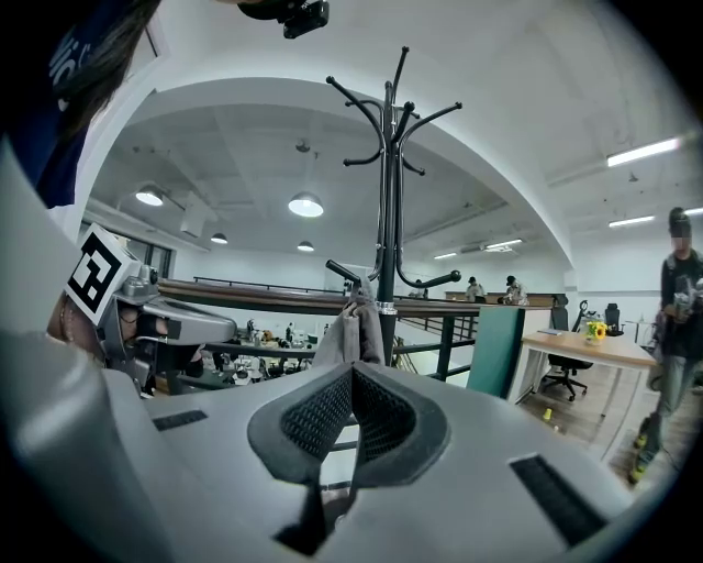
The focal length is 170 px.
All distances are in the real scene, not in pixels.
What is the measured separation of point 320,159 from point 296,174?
619mm

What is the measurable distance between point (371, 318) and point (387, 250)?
13.9 cm

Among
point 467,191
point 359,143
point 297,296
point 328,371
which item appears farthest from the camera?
point 467,191

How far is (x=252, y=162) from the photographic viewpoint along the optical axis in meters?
2.36

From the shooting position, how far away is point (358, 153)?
2.30 metres

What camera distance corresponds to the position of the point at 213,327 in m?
0.14

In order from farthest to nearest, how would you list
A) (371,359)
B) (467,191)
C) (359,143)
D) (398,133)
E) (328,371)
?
(467,191) > (359,143) > (398,133) > (371,359) > (328,371)

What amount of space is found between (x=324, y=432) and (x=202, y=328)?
0.503 feet

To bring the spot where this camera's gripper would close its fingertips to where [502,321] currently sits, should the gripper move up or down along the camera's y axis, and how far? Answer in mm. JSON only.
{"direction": "down", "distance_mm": 196}

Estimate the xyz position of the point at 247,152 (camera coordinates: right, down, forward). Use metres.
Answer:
(-1.781, -2.186, 2.117)

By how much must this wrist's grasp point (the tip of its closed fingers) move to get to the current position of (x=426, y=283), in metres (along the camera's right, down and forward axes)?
(0.146, -0.049, 0.189)

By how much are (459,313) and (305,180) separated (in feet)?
11.40

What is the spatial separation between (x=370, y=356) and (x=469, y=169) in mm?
1733

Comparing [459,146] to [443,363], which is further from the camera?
[459,146]

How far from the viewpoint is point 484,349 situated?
2.406 feet

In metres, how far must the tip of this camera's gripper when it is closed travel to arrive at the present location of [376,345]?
0.16

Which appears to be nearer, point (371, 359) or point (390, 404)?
point (390, 404)

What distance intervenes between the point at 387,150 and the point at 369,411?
470 mm

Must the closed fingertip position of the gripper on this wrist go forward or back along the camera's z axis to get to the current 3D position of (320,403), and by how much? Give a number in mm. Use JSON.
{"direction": "back", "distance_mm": 35}

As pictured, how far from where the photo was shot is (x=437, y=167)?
7.916 feet

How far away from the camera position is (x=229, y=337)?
15.4 centimetres

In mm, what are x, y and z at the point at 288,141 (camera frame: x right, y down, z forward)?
(-989, -2151, 2015)

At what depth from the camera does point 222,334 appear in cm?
14.7

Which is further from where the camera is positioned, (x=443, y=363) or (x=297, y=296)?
(x=443, y=363)

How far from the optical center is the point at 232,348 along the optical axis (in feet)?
1.72

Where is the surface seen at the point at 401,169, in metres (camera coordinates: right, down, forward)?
(0.113, -0.258, 0.335)

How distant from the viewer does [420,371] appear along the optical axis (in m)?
4.01
